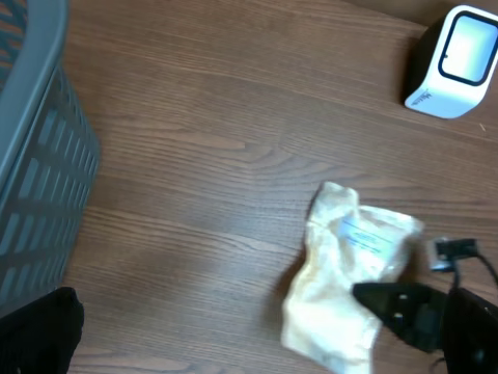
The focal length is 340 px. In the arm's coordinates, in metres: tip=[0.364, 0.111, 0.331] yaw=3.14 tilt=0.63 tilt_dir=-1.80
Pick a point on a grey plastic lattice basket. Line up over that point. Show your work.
Grey plastic lattice basket: pixel (6, 147)
Going straight down, the gripper lands at: (200, 256)
Gap right in the image ≈ -0.104 m
Gap up in the image ≈ 0.063 m
Image right, in the arm's axes = (cos(yaw), sin(yaw)) = (cos(3.14), sin(3.14)) = (-1.000, 0.002)
Image up, in the arm's axes = (-sin(yaw), cos(yaw)) = (-0.002, -1.000)
Move = gap right × image right + gap up × image up = -0.104 × (-1.000, 0.002) + 0.063 × (-0.002, -1.000) = (0.104, -0.063) m
New position = tip + move = (0.364, 0.111) + (0.104, -0.063) = (0.468, 0.048) m
Distance to move = √(0.104² + (-0.063)²) = 0.122 m
Lined up already (within 0.02 m)? 0.122 ≥ 0.02, so no
